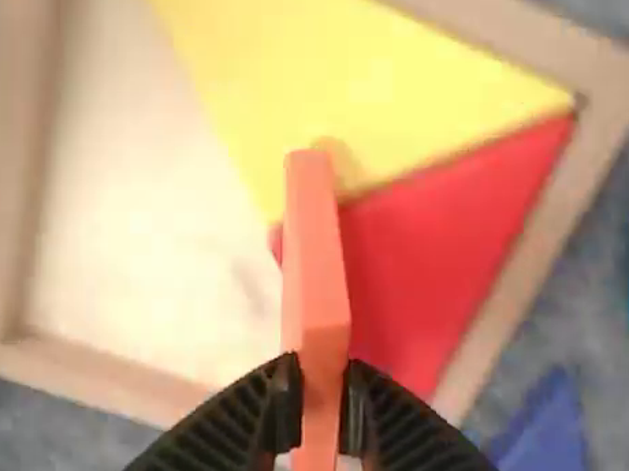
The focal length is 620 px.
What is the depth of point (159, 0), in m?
0.117
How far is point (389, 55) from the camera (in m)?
0.117
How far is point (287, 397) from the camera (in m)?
0.107
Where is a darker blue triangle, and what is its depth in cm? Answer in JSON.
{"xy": [547, 448], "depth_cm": 16.0}
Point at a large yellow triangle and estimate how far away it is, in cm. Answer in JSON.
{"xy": [337, 73], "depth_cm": 11.9}
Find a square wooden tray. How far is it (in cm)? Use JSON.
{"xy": [595, 182], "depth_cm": 12.7}
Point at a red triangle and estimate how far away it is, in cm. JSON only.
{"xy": [445, 251], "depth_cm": 13.2}
